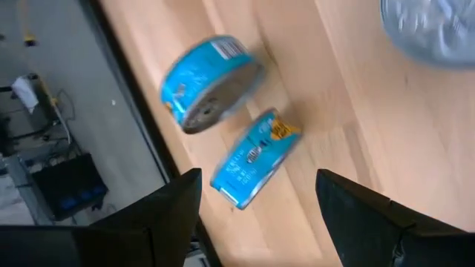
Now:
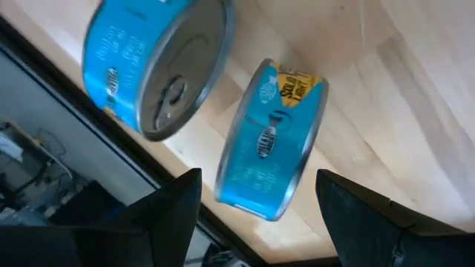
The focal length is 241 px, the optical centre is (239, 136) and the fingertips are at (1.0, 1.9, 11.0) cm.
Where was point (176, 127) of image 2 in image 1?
[199, 129]
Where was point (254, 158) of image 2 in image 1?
[243, 161]
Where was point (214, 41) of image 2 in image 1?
[245, 84]
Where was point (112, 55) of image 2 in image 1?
[187, 77]
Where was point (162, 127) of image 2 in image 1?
[192, 125]
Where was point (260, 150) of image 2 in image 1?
[248, 158]
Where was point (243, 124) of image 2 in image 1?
[244, 140]
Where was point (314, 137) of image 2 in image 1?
[281, 160]
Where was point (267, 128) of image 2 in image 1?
[256, 147]
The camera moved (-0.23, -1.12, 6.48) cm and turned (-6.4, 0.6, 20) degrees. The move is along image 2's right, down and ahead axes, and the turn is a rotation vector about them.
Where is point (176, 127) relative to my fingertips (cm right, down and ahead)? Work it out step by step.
In image 1: (199, 129)
Lens distortion: small
With the camera's turn undone = (199, 129) rotated by (6.4, -0.6, -20) degrees = (192, 117)
Disparity in x = 192 − 176 = 16 px
Pixels from centre = 192 − 239 = -47 px
Depth = (focal length × move right − pixels from centre × move ahead) / disparity = (241 × (-0.23) − (-47) × 6.48) / 16 = (-55.43 − (-304.56)) / 16 = 249.13 / 16 = 15.6 cm
Right of the camera = (x − centre x) × depth / focal length = (176 − 239) × 15.6 / 241 = -4.1 cm
Down from the camera = (y − centre y) × depth / focal length = (127 − 136) × 15.6 / 241 = -0.6 cm
From the fingertips = (right, down, depth) − fingertips = (-4.1, -0.6, 15.6) − (1.0, 1.9, 11.0) = (-5.1, -2.5, 4.6) cm
Between the fingers? no
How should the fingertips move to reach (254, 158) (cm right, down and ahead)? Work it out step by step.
In image 1: (243, 161)
Lens distortion: small
With the camera's turn undone = (243, 161) rotated by (6.4, -0.6, -20) degrees = (244, 132)
Disparity in y = 132 − 158 = -26 px
Pixels from centre = 132 − 136 = -4 px
Depth = (focal length × move down − pixels from centre × move ahead) / disparity = (241 × (-1.12) − (-4) × 6.48) / (-26) = (-269.92 − (-25.92)) / (-26) = -244 / (-26) = 9.4 cm
Right of the camera = (x − centre x) × depth / focal length = (254 − 239) × 9.4 / 241 = 0.6 cm
Down from the camera = (y − centre y) × depth / focal length = (158 − 136) × 9.4 / 241 = 0.9 cm
From the fingertips = (right, down, depth) − fingertips = (0.6, 0.9, 9.4) − (1.0, 1.9, 11.0) = (-0.4, -1.0, -1.6) cm
Between the fingers? maybe
